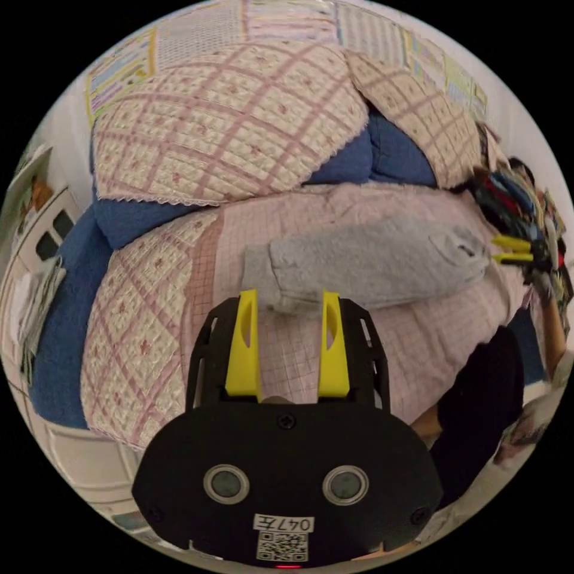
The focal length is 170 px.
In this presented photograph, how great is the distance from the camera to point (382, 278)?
0.421 metres

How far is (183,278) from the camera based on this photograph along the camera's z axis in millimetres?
487

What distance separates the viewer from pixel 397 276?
42.1cm

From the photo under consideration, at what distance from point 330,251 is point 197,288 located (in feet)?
1.314

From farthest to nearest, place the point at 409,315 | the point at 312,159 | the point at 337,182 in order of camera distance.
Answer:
the point at 337,182 > the point at 312,159 > the point at 409,315

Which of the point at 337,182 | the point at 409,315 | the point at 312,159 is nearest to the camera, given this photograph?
the point at 409,315

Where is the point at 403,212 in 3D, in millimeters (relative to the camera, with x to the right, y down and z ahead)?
(505, -352, 592)

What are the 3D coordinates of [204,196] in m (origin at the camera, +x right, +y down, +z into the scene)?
(-0.348, -0.397, 0.579)

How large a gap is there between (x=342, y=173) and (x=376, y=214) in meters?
0.277

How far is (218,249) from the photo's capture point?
51.2 cm

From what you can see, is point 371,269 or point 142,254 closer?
point 371,269

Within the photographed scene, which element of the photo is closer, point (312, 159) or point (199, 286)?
point (199, 286)

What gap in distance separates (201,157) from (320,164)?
0.483 m

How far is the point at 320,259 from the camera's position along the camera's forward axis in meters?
0.464

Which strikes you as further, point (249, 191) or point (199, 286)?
point (249, 191)

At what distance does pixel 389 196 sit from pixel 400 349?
0.730 m

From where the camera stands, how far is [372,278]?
0.421m

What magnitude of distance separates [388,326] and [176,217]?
93.7cm

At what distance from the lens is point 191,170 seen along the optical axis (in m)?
0.489

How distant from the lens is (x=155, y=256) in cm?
56.1

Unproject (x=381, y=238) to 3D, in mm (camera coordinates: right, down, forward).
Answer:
(314, -181, 501)

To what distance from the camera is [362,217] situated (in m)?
0.561

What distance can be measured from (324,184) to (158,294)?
0.843m
